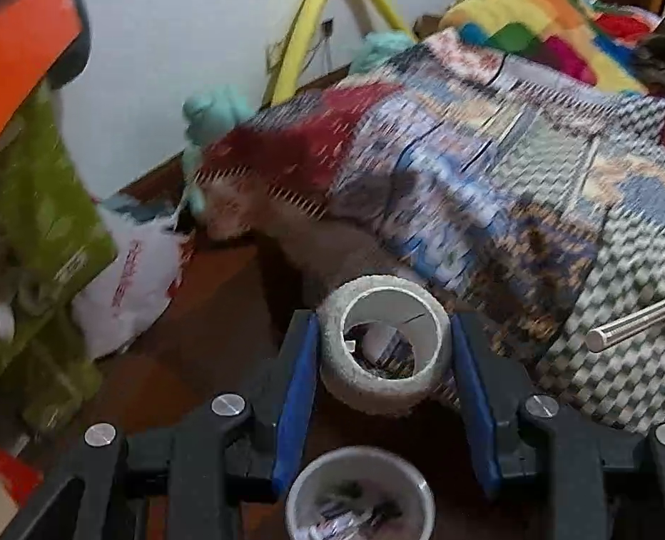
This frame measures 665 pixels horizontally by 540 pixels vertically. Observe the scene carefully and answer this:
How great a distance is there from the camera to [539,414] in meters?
0.07

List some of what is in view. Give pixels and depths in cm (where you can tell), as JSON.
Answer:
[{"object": "tape", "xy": [384, 357]}, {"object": "white bag", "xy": [130, 282], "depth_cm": 81.4}]

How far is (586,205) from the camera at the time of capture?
1.525 feet

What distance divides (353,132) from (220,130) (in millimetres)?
480

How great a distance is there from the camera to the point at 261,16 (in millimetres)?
1105

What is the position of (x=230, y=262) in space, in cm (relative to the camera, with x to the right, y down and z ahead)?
(-24.0, -1.3, 101.5)

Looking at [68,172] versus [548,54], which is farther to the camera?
[548,54]

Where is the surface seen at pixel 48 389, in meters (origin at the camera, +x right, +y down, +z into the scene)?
(-0.519, 0.231, 0.656)

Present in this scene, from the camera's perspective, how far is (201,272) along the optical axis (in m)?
1.00

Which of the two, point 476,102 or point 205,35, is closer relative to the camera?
point 476,102

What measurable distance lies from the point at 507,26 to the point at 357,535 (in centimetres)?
102.4

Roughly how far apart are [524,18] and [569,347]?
0.74 metres

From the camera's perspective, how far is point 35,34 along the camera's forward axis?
330 mm

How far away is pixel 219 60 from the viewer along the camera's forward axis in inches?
42.76

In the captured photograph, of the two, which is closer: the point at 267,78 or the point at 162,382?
the point at 162,382

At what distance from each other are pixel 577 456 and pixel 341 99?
518 mm

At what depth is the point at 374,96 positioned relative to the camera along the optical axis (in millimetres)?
510

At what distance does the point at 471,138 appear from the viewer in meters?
0.49
